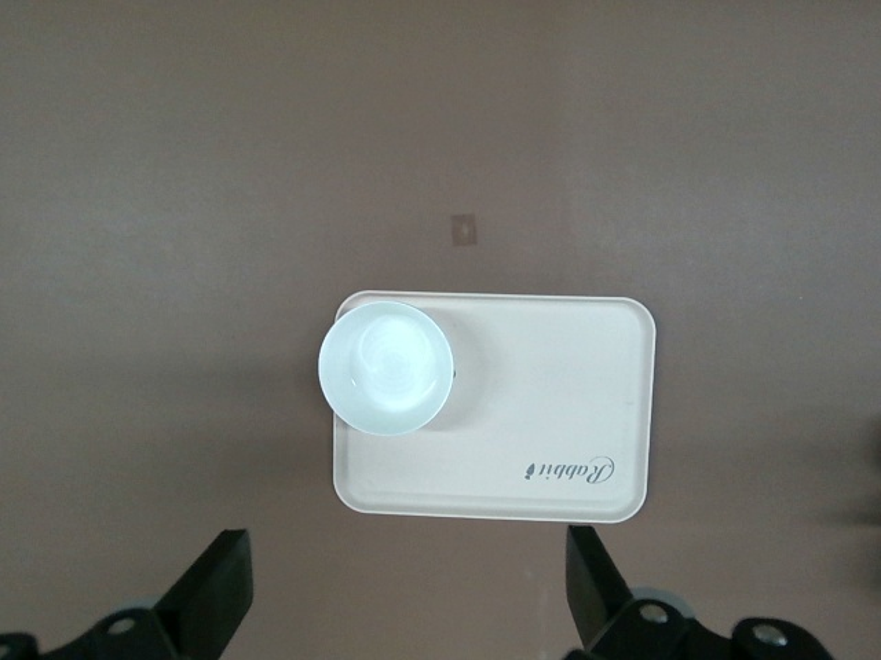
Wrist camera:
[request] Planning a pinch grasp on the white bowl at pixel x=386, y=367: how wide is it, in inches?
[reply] 4.8 in
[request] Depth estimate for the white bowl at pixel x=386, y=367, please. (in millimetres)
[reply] 506 mm
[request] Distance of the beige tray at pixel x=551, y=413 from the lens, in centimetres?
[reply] 51.9 cm
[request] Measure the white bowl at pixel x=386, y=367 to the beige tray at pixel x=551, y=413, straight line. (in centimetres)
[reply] 16.6 cm
